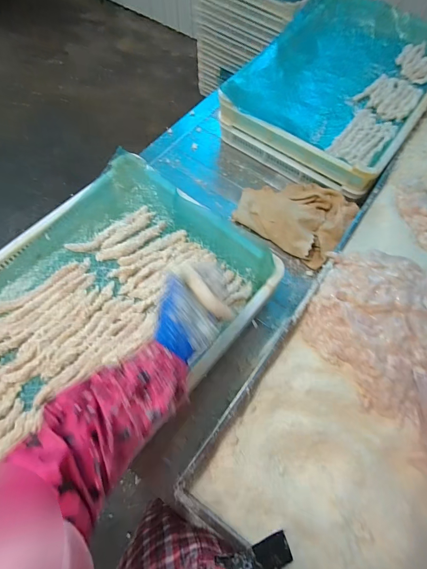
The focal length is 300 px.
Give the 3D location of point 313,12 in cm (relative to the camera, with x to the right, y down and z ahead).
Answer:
(28.3, -76.4, 83.4)

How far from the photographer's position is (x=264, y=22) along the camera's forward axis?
1549 millimetres

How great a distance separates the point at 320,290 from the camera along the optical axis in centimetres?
51.7

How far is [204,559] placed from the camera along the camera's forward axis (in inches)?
14.74

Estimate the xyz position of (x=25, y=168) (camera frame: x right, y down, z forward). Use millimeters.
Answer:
(-1142, -710, 1908)

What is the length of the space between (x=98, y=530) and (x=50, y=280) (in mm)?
1057

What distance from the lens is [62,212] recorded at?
0.571m

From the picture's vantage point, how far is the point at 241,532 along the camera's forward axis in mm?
406

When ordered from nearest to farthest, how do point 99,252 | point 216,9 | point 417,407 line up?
point 417,407 → point 99,252 → point 216,9

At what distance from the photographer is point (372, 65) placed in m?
0.792

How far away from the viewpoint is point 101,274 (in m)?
0.549

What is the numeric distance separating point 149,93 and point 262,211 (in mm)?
2058

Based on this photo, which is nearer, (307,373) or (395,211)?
(307,373)

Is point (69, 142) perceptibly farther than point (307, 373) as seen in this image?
Yes

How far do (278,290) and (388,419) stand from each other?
0.943ft

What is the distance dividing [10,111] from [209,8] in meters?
1.426

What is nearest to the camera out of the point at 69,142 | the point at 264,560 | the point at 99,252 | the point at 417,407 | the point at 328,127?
the point at 264,560

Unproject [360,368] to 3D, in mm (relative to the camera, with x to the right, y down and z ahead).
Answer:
(232, 132, 464)

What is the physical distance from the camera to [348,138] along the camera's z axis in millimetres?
670

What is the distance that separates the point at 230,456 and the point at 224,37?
2127 mm

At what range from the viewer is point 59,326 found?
1.656 feet

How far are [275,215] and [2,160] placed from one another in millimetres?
1993
